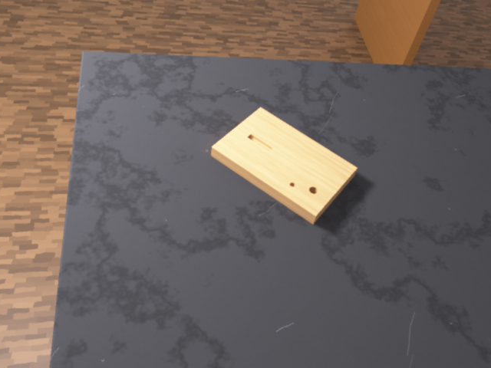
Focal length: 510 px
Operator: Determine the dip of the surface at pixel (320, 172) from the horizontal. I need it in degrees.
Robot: 0°
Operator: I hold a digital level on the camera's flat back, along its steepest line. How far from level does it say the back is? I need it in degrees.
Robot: 40°
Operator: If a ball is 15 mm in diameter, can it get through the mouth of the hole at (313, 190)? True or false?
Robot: false
